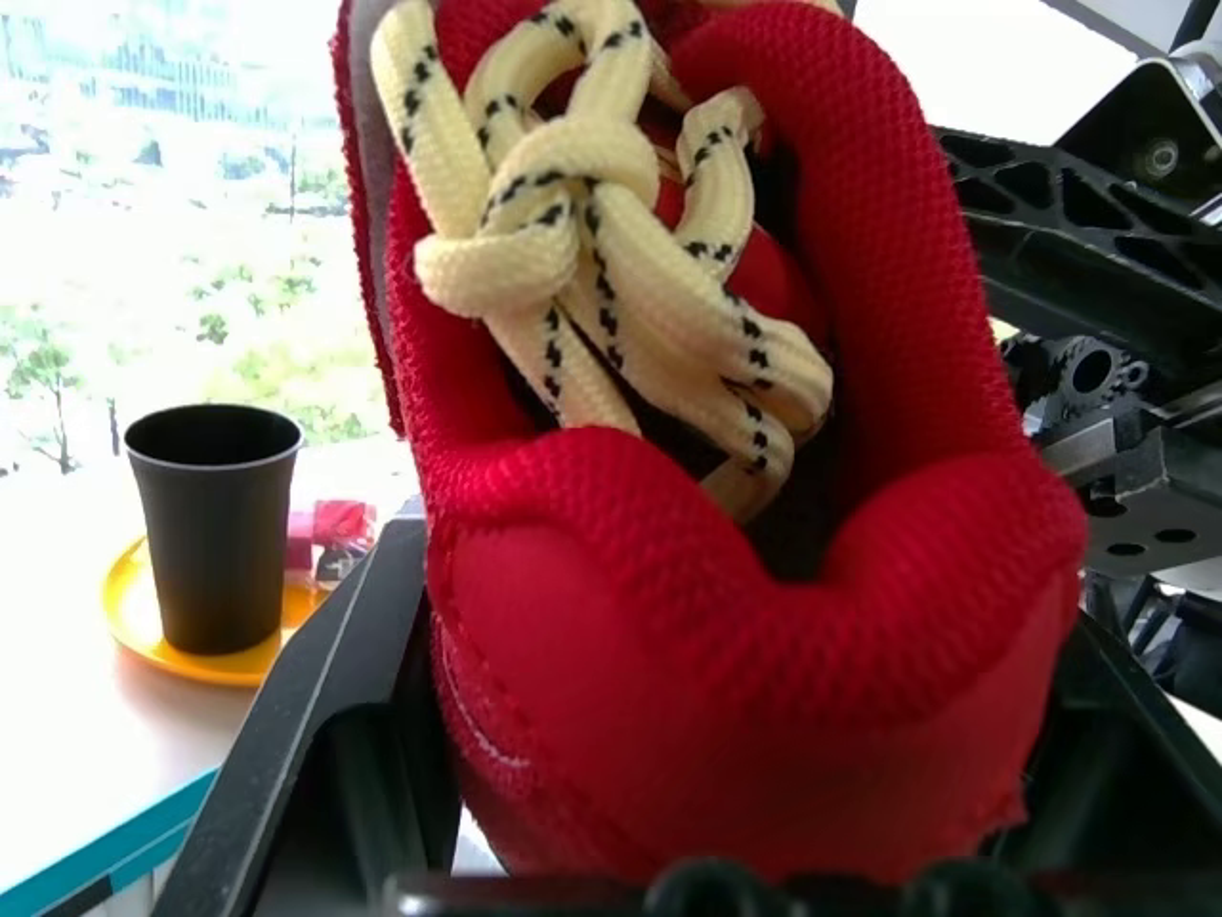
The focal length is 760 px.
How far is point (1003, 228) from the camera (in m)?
0.097
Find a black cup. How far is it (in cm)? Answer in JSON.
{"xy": [239, 535], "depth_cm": 38.1}
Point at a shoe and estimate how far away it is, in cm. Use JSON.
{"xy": [909, 543], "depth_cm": 5.4}
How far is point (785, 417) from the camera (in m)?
0.063
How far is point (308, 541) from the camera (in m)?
0.459
